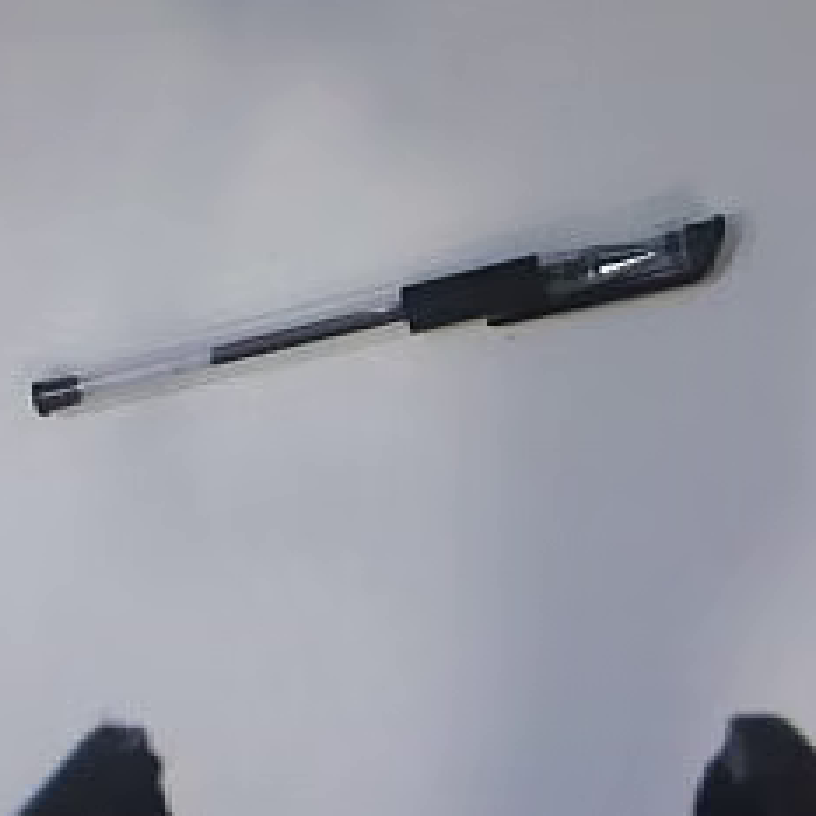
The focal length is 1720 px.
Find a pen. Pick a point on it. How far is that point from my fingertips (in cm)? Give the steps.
Where the fingertips would meet: pixel (421, 770), depth ≈ 12.1 cm
Pen: pixel (537, 285), depth ≈ 35.4 cm
Ahead = object depth − fingertip depth = 35.4 − 12.1 = 23.3 cm
Right of the fingertips ≈ 2.2 cm
Down from the fingertips ≈ -5.1 cm
Distance = √(ahead² + right² + down²) = √(23.3² + 2.2² + (-5.1)²) = 24.0 cm
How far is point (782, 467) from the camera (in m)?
0.352
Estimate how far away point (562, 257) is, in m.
0.358
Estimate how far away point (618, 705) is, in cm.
35.6
